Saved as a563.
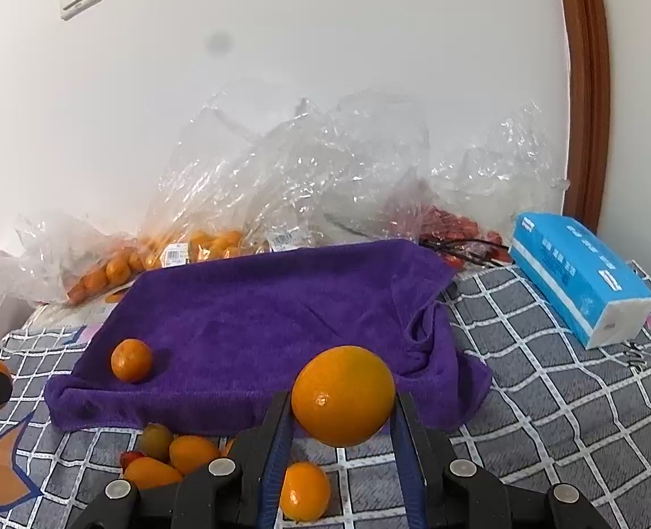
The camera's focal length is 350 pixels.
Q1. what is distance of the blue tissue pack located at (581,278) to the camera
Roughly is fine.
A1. Close to 24 centimetres.

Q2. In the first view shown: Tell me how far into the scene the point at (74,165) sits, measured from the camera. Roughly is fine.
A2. About 48 centimetres from the camera.

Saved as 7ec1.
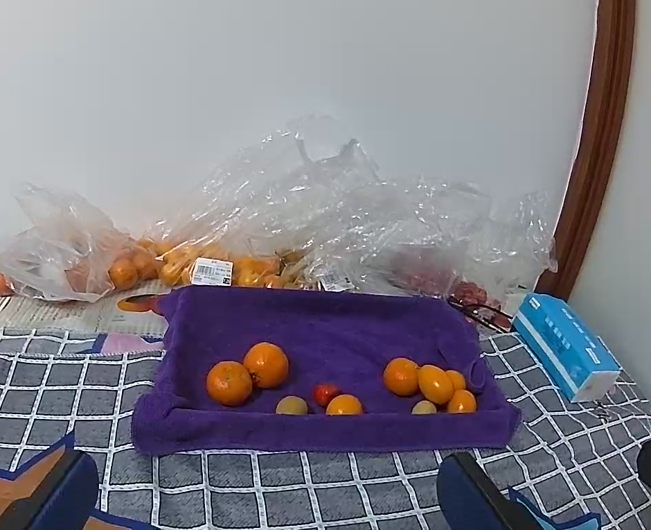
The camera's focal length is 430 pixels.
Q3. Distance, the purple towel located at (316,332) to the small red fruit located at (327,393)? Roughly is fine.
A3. Roughly 12 centimetres.

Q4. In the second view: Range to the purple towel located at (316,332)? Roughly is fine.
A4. It's roughly 50 centimetres from the lens.

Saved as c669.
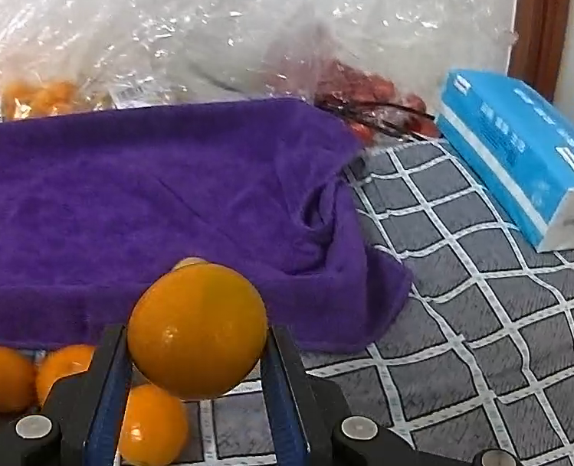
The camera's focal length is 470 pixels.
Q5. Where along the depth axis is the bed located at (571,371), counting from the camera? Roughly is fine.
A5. I'd say 21 centimetres.

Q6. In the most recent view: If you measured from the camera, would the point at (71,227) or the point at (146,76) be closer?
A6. The point at (71,227).

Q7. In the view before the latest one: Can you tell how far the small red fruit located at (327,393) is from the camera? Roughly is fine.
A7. Approximately 38 centimetres.

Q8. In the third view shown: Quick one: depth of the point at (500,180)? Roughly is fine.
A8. Depth: 31 centimetres.

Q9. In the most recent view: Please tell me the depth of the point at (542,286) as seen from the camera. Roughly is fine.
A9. It's about 26 centimetres away.

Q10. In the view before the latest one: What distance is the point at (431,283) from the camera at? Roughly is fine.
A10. Its depth is about 57 centimetres.

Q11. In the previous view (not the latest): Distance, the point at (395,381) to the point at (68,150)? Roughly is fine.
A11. That's roughly 53 centimetres.

